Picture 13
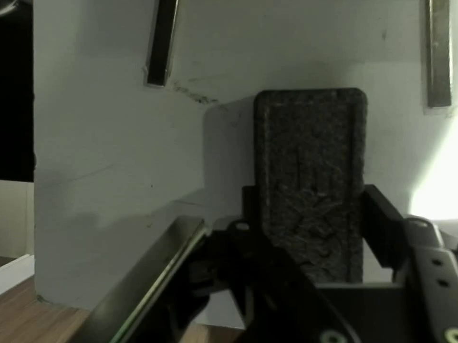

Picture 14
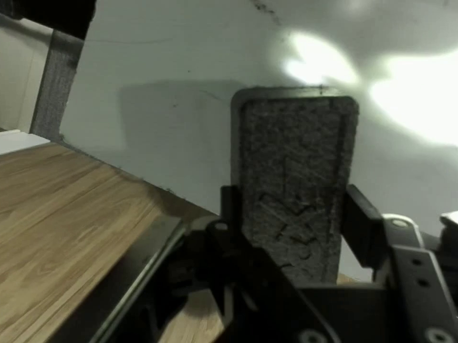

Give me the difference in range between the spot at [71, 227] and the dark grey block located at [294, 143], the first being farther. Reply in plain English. It's 0.683 metres deeper.
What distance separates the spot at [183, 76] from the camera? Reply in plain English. Approximately 0.215 metres.
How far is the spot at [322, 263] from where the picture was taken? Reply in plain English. Somewhere near 0.166 metres.
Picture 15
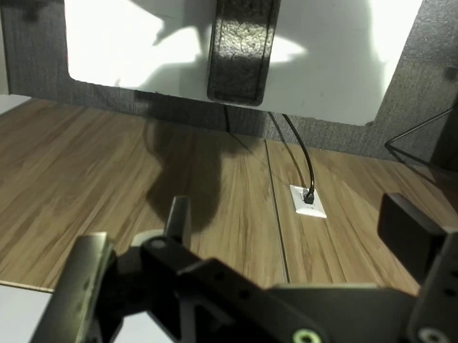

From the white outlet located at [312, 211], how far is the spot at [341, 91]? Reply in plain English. That's roughly 0.630 metres.
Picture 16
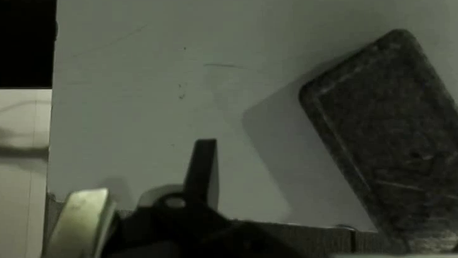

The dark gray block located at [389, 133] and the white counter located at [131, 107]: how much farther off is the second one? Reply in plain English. It's 0.055 metres deeper.
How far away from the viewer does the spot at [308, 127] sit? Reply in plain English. That's 0.205 metres.
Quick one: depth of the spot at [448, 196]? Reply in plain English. 0.168 metres from the camera.
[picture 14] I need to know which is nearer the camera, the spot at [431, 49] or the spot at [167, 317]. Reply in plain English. The spot at [167, 317], I think.
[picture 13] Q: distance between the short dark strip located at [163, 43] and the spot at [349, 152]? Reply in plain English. My estimate is 0.111 metres.
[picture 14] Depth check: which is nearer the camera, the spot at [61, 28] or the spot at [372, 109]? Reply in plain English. It's the spot at [372, 109].
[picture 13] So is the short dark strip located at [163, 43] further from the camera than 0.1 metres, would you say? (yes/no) Yes.
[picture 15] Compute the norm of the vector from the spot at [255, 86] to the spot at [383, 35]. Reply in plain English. About 0.121 metres, straight-line.
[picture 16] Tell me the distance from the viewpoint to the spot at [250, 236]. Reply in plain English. Around 0.094 metres.
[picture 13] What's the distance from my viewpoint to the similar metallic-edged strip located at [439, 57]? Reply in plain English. 0.167 metres.
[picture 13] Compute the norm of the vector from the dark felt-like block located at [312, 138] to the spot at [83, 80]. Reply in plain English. That's roughly 0.128 metres.
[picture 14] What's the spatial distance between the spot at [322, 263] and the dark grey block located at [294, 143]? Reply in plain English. Roughly 0.061 metres in a straight line.
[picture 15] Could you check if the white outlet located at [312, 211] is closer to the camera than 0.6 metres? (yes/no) No.
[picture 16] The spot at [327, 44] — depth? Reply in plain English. About 0.203 metres.
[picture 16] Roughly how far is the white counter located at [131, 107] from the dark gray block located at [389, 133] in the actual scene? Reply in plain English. That's roughly 0.121 metres.
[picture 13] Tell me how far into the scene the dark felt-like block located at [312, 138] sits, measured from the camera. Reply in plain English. Roughly 0.154 metres from the viewpoint.
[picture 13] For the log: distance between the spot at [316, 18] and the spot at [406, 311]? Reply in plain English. I get 0.144 metres.
